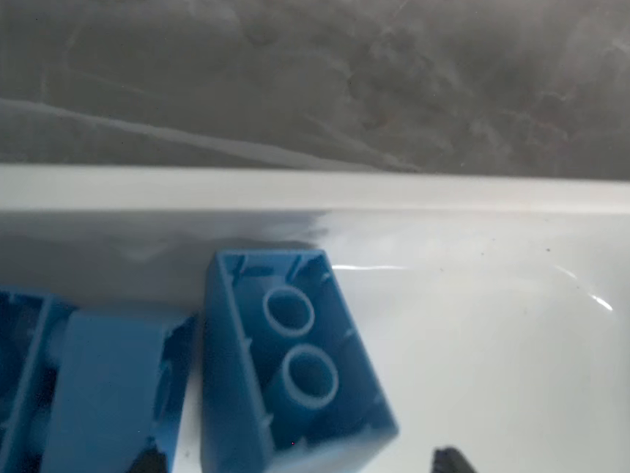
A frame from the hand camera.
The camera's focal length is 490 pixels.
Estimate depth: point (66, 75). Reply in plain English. Point (66, 75) appears at a camera distance of 126 millimetres.
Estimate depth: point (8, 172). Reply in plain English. Point (8, 172) appears at a camera distance of 64 millimetres.
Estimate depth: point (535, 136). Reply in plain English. Point (535, 136) appears at a camera distance of 166 millimetres.
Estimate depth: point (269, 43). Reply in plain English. Point (269, 43) appears at a camera distance of 141 millimetres.
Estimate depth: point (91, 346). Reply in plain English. Point (91, 346) appears at a camera distance of 95 millimetres.
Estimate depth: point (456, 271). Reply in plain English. Point (456, 271) appears at a camera distance of 154 millimetres.
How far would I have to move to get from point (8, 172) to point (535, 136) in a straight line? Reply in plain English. The direct distance between point (8, 172) and point (535, 136) works out to 155 millimetres.
